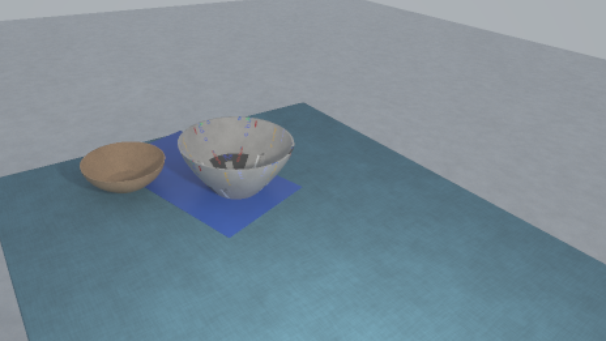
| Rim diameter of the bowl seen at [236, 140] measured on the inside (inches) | 8 inches |
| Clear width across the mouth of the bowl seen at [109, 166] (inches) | 6 inches |
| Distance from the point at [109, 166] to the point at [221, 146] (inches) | 9 inches |
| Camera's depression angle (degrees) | 31° |
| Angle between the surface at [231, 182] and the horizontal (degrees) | 62° |
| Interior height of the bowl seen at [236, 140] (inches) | 4 inches |
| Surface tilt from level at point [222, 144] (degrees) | 58° |
